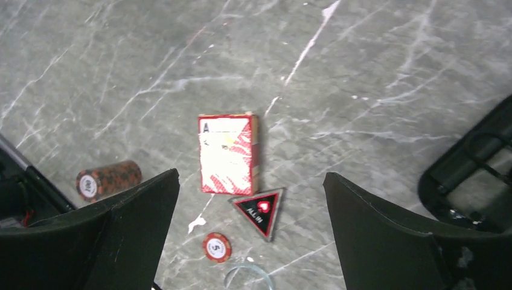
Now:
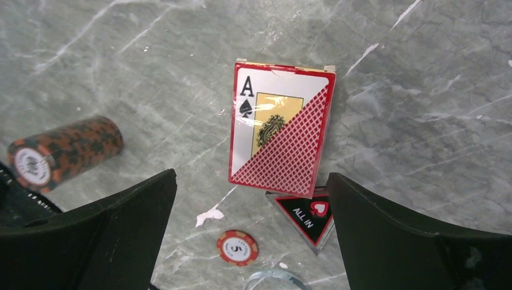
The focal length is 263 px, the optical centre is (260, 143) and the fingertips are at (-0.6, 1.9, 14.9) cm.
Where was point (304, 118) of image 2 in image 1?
[239, 144]
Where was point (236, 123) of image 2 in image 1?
[201, 151]
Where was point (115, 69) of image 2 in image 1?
[138, 130]
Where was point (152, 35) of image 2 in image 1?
[157, 108]
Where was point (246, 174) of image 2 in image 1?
[211, 185]
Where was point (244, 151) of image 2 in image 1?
[208, 169]
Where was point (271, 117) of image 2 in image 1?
[221, 146]
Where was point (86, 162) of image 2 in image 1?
[117, 185]
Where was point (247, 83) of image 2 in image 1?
[205, 127]
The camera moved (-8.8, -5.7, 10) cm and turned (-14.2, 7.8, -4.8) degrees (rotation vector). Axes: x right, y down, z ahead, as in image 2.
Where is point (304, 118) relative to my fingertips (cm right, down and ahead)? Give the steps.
In image 1: (239, 144)
Lens distortion: small
Without the rotation = (239, 144) rotated by (14.2, -7.8, 4.8) degrees = (204, 73)
Disparity in x = 204 - 304 = -100 px
Pixels from centre = 204 - 260 = -56 px
Depth = (focal length * move right - pixels from centre * move ahead) / disparity = (263 * (-8.8) - (-56) * 10) / (-100) = (-2314.4 - (-560)) / (-100) = -1754.4 / (-100) = 17.5 cm
Right of the camera = (x - centre x) * depth / focal length = (304 - 260) * 17.5 / 263 = 2.9 cm
Down from the camera = (y - centre y) * depth / focal length = (118 - 143) * 17.5 / 263 = -1.7 cm
Offset = (right, down, depth) - fingertips = (2.9, -1.7, 17.5) - (-0.6, 1.9, 14.9) = (3.5, -3.6, 2.6) cm
Would the fingertips close on that exact spot? no
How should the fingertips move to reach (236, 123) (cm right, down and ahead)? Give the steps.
In image 1: (201, 151)
Lens distortion: small
Without the rotation = (201, 151) rotated by (14.2, -7.8, 4.8) degrees = (162, 77)
Disparity in x = 162 - 236 = -74 px
Pixels from centre = 162 - 260 = -98 px
Depth = (focal length * move right - pixels from centre * move ahead) / disparity = (263 * (-8.8) - (-98) * 10) / (-74) = (-2314.4 - (-980)) / (-74) = -1334.4 / (-74) = 18.0 cm
Right of the camera = (x - centre x) * depth / focal length = (236 - 260) * 18.0 / 263 = -1.6 cm
Down from the camera = (y - centre y) * depth / focal length = (123 - 143) * 18.0 / 263 = -1.4 cm
Offset = (right, down, depth) - fingertips = (-1.6, -1.4, 18.0) - (-0.6, 1.9, 14.9) = (-1.0, -3.3, 3.1) cm
Would the fingertips close on that exact spot? no
